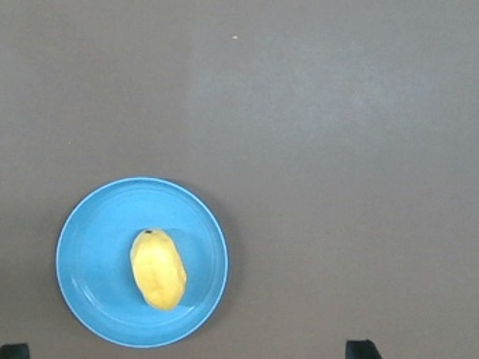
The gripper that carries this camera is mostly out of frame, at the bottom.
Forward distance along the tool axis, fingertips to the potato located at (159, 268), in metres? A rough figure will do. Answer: 0.40
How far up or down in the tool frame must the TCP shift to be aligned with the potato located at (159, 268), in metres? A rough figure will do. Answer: 0.11 down
